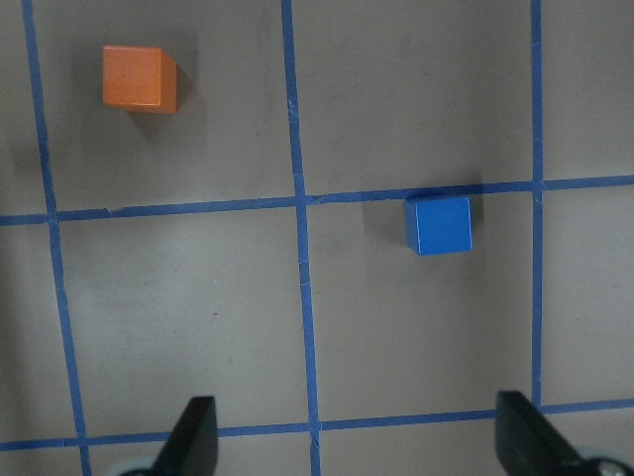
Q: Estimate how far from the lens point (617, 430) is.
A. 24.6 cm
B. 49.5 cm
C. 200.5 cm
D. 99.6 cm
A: B
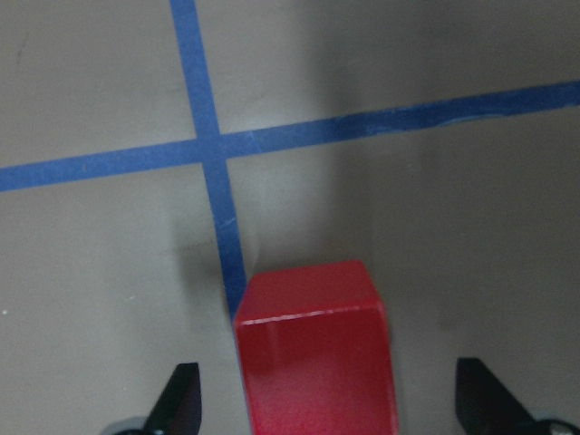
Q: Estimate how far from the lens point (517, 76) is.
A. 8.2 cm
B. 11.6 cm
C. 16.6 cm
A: C
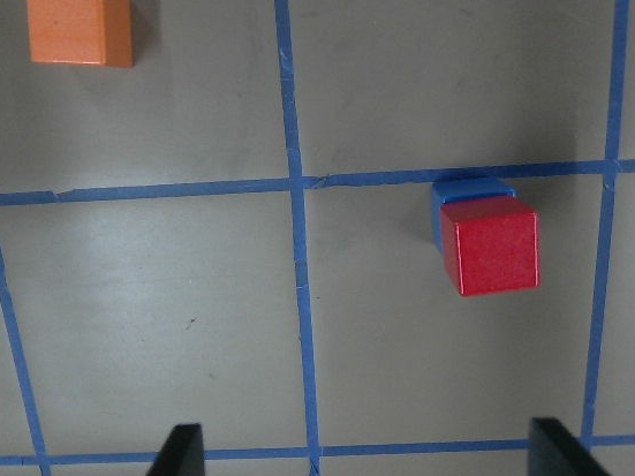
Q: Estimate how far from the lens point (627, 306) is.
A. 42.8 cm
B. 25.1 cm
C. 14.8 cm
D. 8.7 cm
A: A
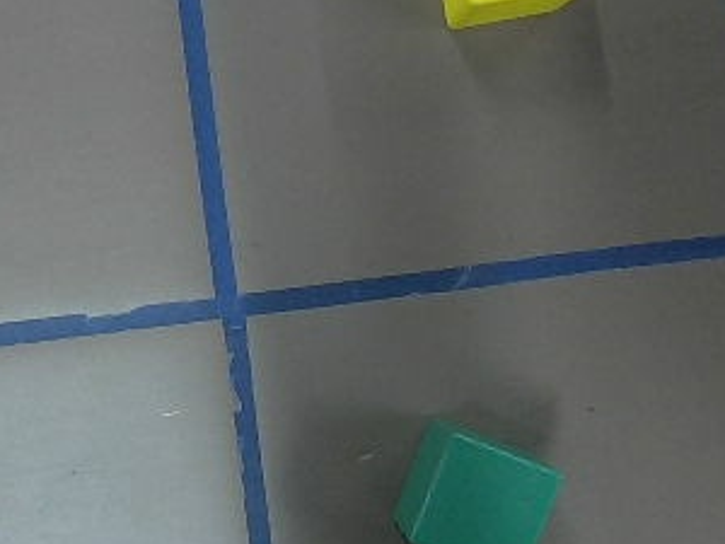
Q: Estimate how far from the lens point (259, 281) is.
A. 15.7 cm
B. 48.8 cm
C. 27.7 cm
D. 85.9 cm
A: B
